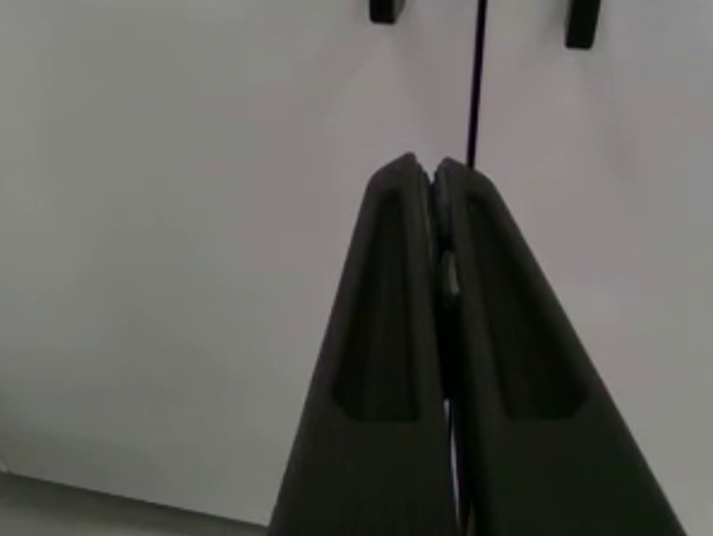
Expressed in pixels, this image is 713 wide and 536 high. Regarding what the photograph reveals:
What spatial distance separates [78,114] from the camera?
0.41 meters

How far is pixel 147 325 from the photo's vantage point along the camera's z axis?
524 mm

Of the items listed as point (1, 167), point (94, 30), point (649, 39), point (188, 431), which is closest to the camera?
point (649, 39)

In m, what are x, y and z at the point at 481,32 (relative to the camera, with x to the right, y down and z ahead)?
(0.054, -0.102, 0.331)

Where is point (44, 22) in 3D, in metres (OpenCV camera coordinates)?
(-0.153, -0.120, 0.378)

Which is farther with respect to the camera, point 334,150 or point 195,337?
point 195,337

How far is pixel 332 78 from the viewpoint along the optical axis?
0.36 meters

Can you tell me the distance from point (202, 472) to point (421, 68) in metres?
0.41

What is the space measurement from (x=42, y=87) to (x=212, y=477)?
13.85 inches

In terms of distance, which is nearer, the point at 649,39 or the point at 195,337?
the point at 649,39

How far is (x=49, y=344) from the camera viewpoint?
56.6cm

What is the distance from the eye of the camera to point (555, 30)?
1.056 ft

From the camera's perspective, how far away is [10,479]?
783 millimetres

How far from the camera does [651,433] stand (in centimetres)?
48.0

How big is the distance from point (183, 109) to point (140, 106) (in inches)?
0.95

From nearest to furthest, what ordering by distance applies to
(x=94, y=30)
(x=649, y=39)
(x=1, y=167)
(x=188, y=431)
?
(x=649, y=39) < (x=94, y=30) < (x=1, y=167) < (x=188, y=431)

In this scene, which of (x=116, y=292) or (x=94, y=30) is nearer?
(x=94, y=30)

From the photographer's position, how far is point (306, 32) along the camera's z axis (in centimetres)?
34.8

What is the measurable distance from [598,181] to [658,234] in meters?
0.04

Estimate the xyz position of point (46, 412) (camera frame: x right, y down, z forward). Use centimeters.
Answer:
(-24.5, 11.3, 63.3)

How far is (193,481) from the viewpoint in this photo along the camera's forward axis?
0.65m

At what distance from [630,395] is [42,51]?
0.38 m

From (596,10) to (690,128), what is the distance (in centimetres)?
8.2
